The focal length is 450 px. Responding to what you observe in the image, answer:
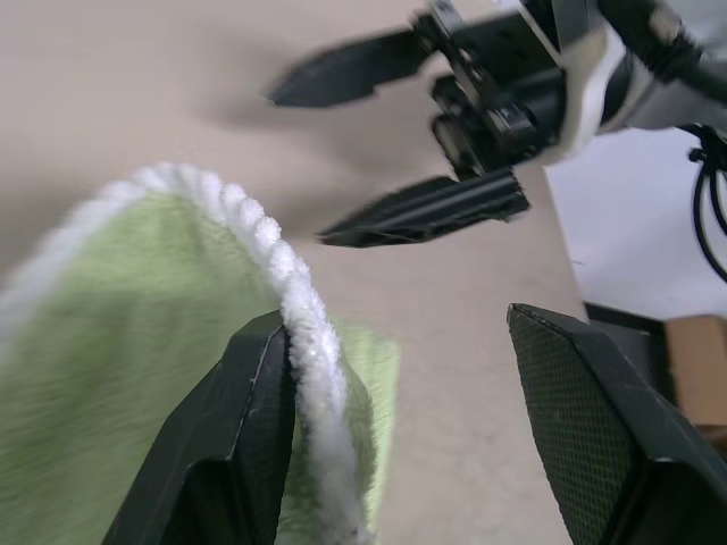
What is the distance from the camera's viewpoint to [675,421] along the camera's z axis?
6.1cm

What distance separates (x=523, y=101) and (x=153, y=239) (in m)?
0.128

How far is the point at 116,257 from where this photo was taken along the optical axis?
0.112 meters

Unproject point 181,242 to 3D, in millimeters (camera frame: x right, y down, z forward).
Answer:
(-47, -8, 115)

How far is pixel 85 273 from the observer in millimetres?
108

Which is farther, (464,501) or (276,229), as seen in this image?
(464,501)

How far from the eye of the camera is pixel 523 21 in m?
0.164

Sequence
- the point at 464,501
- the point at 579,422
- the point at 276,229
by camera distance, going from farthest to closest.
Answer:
the point at 464,501 → the point at 276,229 → the point at 579,422

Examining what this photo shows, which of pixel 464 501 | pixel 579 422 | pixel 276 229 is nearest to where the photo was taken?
pixel 579 422

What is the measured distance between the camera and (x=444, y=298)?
0.215 metres

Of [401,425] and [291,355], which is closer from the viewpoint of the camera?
[291,355]

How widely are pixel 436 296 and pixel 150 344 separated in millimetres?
134

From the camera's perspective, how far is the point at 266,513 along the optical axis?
68mm

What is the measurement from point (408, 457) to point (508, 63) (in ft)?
0.490

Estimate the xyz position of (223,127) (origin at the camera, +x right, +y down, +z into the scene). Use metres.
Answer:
(-0.066, -0.069, 0.211)

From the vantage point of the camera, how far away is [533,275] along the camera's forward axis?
251 millimetres

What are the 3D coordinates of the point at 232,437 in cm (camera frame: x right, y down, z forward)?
(-1.8, 2.2, 6.0)

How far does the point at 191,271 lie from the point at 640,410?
10.2cm

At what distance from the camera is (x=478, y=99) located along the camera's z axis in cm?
16.0

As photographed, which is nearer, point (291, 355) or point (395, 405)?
point (291, 355)

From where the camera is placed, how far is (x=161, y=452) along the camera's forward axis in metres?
0.061

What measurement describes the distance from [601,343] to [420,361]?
121 mm

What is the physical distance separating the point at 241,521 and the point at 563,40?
0.560 ft
